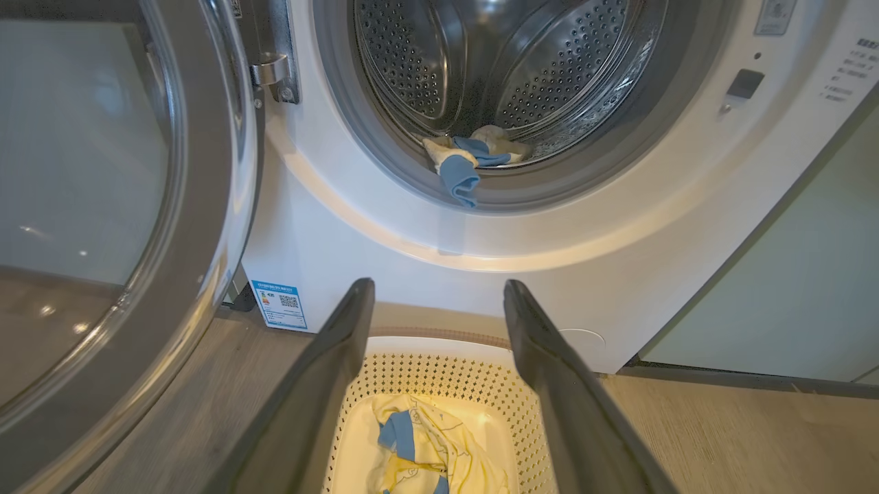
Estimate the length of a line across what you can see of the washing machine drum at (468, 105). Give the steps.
Actual size ≈ 30.8 cm
Endpoints: (338, 105), (685, 105)
Apparent size = 685 − 338 = 347 px
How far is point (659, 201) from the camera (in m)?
0.343
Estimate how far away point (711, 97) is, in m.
0.279
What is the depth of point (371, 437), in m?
0.449
